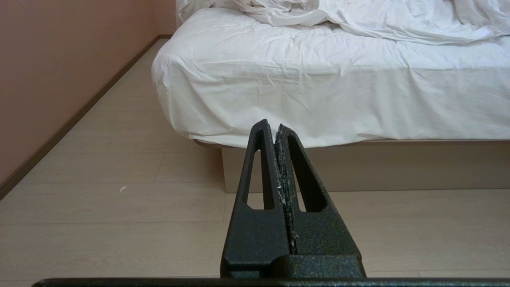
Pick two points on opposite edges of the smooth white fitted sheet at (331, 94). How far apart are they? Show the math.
Real span ≈ 37.6 cm
Opposite edges: (326, 145), (338, 27)
Span in pixels = √((338 − 326)² + (145 − 27)²) = 119 px
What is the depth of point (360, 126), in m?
0.731
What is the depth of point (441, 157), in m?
0.920
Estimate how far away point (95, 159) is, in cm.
116.7
